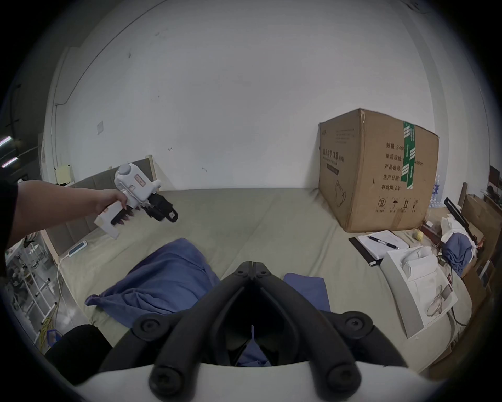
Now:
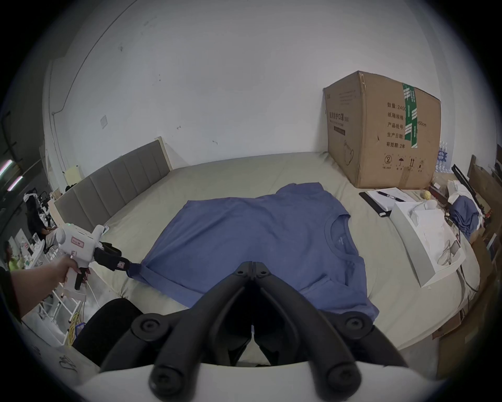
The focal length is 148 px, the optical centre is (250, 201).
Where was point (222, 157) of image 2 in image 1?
[210, 185]
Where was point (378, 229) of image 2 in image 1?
[367, 280]
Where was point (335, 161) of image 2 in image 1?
[326, 200]
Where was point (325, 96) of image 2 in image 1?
[320, 132]
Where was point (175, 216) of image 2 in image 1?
[153, 247]
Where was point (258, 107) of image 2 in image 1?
[251, 137]
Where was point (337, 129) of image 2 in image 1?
[330, 167]
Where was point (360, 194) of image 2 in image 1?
[350, 239]
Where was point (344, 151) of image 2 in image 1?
[336, 191]
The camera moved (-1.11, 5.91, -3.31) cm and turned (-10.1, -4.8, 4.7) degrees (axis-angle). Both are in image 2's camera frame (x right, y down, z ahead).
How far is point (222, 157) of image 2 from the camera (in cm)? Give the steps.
In image 1: (210, 185)
Lens distortion: small
With the camera's turn undone = (210, 185) rotated by (10.1, 4.8, -4.7) degrees = (220, 161)
Shift in y = 161 - 157 = 4 px, too small to triangulate
Estimated depth: about 127.1 cm
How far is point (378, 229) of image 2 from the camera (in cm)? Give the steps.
In image 1: (367, 280)
Lens distortion: too large to triangulate
Estimated depth: about 34.3 cm
